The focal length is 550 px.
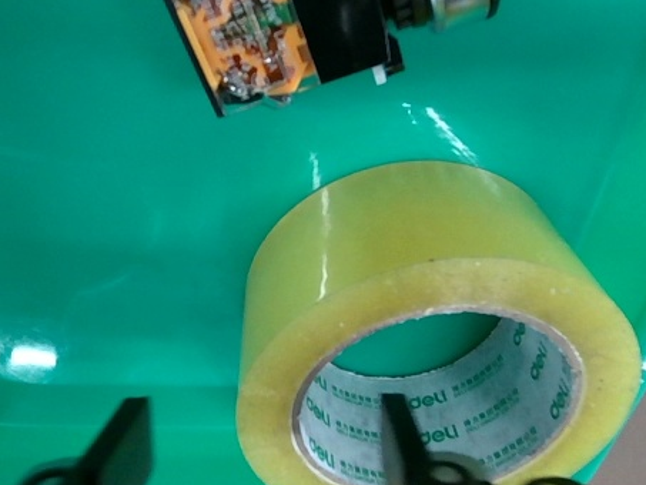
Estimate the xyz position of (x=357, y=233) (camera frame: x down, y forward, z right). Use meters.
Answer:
(-0.003, 0.144, 0.009)

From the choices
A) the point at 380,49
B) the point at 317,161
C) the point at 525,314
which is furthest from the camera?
the point at 317,161

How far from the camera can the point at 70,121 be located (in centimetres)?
14.6

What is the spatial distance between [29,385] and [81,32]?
0.135m

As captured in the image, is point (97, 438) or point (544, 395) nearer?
point (97, 438)

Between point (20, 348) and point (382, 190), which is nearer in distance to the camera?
point (382, 190)

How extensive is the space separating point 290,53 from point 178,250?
0.271 ft

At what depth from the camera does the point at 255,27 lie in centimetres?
11.1

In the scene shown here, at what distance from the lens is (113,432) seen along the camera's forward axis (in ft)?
0.445

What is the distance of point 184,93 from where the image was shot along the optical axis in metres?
0.145

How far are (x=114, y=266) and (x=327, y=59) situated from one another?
4.01 inches

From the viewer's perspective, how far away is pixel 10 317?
183 millimetres

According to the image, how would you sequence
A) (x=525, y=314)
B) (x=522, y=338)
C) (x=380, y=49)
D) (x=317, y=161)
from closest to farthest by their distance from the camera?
1. (x=380, y=49)
2. (x=525, y=314)
3. (x=317, y=161)
4. (x=522, y=338)

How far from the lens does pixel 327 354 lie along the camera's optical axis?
13.9cm

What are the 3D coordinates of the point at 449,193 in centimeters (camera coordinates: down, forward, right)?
(-1.4, 15.1, 3.4)

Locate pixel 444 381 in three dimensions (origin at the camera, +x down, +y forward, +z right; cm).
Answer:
(5.2, 21.2, 4.5)

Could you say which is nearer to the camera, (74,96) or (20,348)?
(74,96)

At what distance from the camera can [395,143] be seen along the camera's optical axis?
0.160 m

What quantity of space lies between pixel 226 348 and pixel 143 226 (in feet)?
0.189

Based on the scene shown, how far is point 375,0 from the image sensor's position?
0.359 feet

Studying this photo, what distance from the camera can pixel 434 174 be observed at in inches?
6.23

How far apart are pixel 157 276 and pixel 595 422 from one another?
13.9 centimetres

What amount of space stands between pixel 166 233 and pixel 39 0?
0.238 ft
